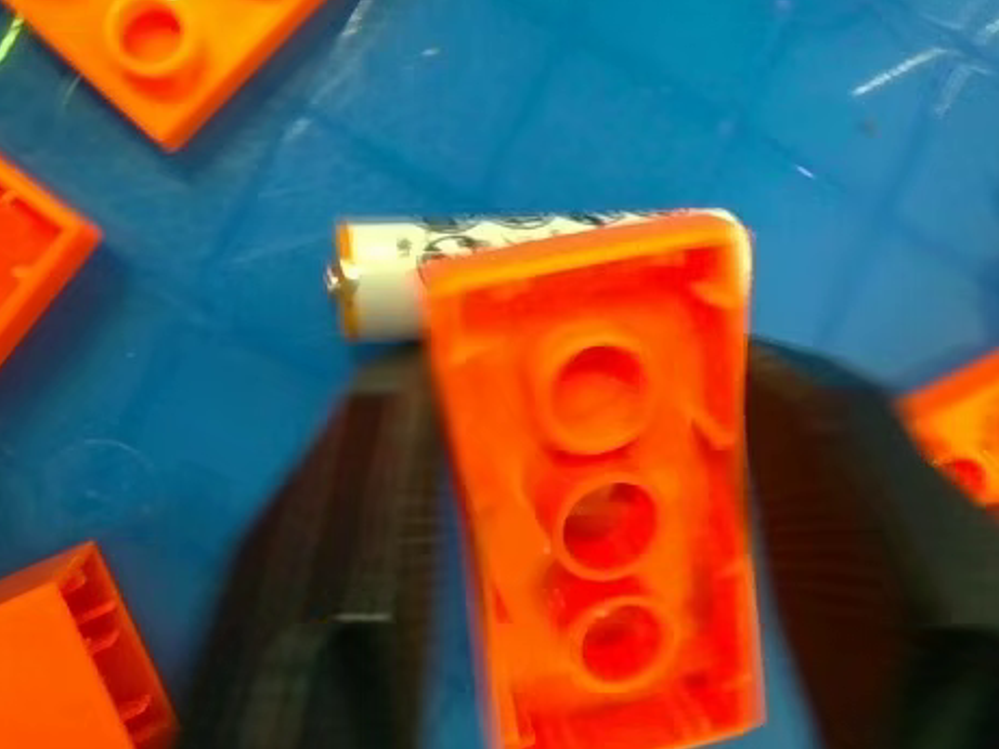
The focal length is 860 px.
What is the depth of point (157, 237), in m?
0.100
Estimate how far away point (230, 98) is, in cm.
10.2
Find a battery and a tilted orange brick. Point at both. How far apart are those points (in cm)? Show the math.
Battery: at (388, 258), depth ≈ 9.6 cm
Tilted orange brick: at (597, 485), depth ≈ 9.0 cm
Offset in the image plane ≈ 3.3 cm
Depth offset = 9.6 - 9.0 = 0.6 cm
Total distance = sqrt(offset in the image plane^2 + depth offset^2) = sqrt(3.3^2 + 0.6^2) = 3.4 cm
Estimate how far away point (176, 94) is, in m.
0.096
